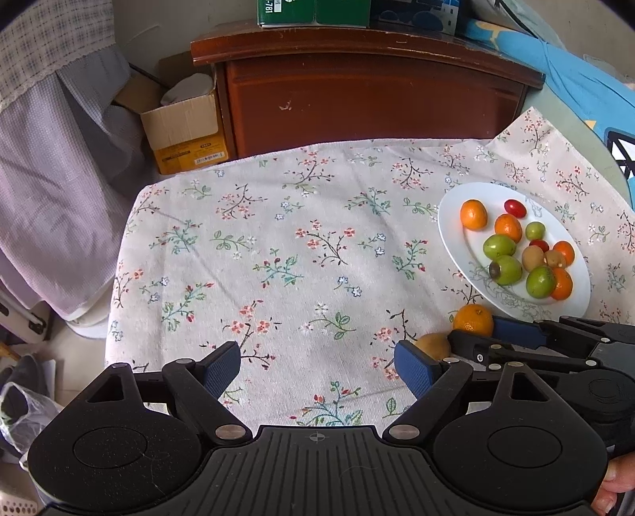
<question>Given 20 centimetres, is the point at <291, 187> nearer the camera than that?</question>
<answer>No.</answer>
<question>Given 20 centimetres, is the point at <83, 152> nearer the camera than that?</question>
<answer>No.</answer>
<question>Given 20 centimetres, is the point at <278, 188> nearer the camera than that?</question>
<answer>No.</answer>
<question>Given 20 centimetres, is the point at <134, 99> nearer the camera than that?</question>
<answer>No.</answer>
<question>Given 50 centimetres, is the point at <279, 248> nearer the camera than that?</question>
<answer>Yes.</answer>
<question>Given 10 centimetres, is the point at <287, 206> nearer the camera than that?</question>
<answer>No.</answer>
